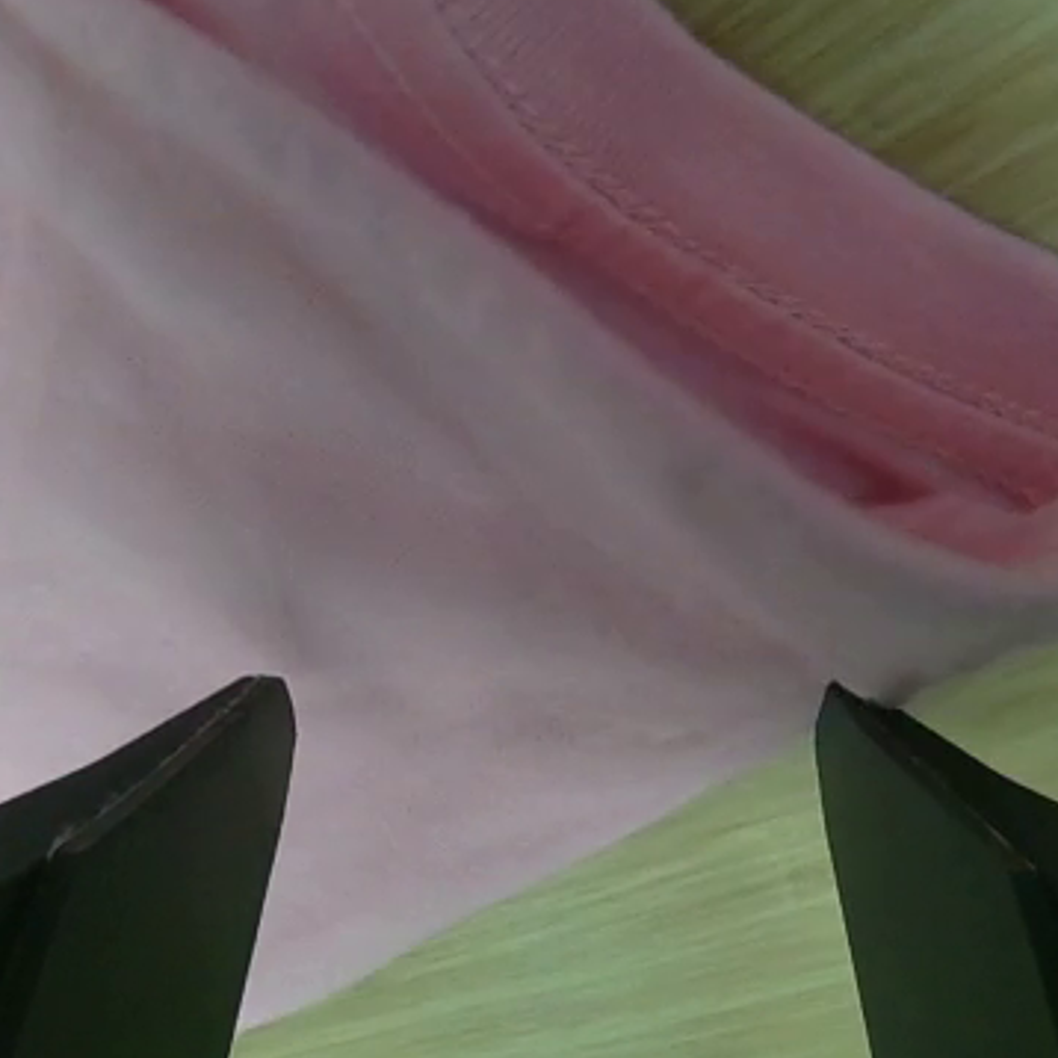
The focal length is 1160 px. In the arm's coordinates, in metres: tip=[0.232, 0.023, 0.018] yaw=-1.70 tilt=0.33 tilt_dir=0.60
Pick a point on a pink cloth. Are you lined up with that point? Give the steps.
Pink cloth: at (181, 273)
Where the gripper would land: (555, 684)
Offset right in the picture ~ -0.041 m
Offset up in the picture ~ 0.054 m
Picture right, in the arm's axes = (cos(yaw), sin(yaw)) = (cos(-1.70), sin(-1.70)) = (-0.129, -0.992)
Picture up, in the arm's axes = (-sin(yaw), cos(yaw)) = (0.992, -0.129)
Move = offset right * picture right + offset up * picture up = -0.041 * (-0.129, -0.992) + 0.054 * (0.992, -0.129) = (0.059, 0.034) m
Goal = tip + move = (0.232, 0.023) + (0.059, 0.034) = (0.291, 0.057) m
Length of the move = sqrt(0.059**2 + 0.034**2) = 0.068 m
Lined up (within 0.02 m)? 0.068 >= 0.02, so no
